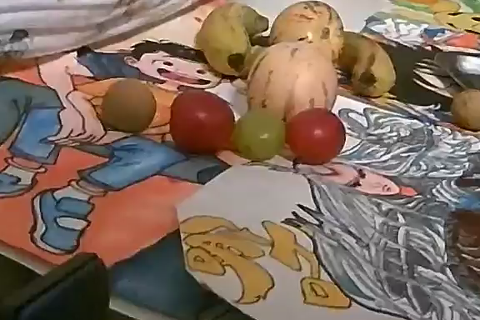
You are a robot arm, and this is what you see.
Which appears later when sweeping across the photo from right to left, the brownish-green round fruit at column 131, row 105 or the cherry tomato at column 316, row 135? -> The brownish-green round fruit.
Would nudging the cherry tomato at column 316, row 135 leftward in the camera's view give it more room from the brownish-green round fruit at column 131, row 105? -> No.
